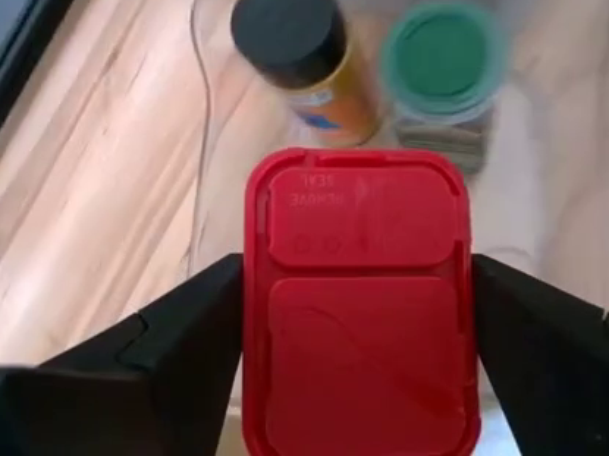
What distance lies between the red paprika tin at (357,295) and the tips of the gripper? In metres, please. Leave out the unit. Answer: 0.015
